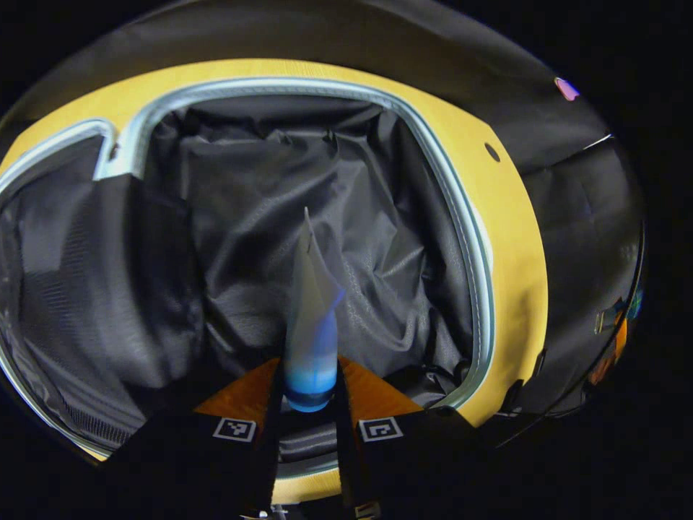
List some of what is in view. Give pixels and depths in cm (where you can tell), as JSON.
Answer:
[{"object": "suitcase", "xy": [478, 260], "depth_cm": 16.6}, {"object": "white-and-blue tube", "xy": [308, 318]}]

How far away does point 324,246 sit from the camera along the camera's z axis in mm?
185

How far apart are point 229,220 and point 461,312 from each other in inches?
8.60

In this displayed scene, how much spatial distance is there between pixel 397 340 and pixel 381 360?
2.6 centimetres

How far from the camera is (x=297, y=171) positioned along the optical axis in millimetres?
183

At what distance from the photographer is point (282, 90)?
135 millimetres

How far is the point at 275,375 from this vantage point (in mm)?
106

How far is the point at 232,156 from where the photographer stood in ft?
0.547

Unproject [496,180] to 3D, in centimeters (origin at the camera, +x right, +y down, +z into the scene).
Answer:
(31.9, -18.2, 37.4)

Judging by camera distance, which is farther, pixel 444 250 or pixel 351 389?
pixel 444 250

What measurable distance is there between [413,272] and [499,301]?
0.766ft

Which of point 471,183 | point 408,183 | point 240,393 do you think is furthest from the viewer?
point 471,183

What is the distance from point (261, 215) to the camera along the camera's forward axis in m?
0.167

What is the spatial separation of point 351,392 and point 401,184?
0.197 metres

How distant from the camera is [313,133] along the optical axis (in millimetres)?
194

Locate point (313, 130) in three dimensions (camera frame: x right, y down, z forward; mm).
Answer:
(-27, -145, 190)

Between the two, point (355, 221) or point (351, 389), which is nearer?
point (351, 389)

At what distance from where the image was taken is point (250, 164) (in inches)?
6.79
